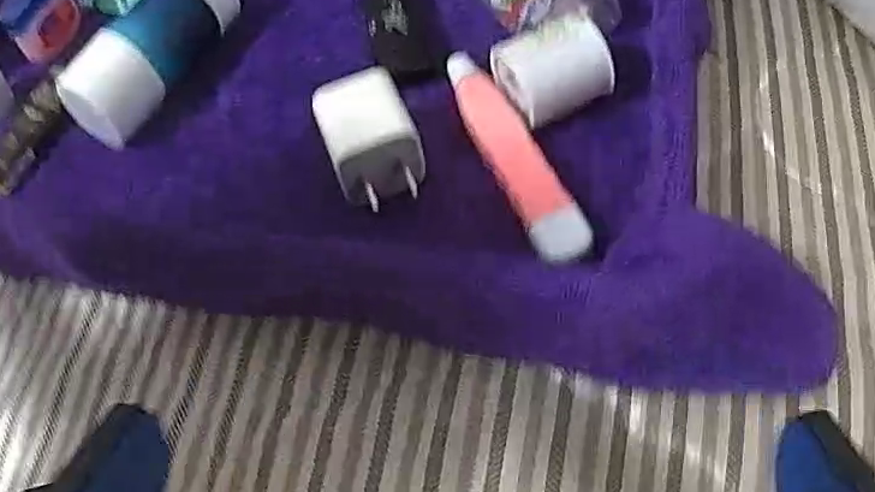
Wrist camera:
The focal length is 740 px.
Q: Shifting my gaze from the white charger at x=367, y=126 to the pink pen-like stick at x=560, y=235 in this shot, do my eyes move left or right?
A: right
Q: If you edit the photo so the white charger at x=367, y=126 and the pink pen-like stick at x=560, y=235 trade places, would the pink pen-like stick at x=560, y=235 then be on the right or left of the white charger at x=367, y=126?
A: left
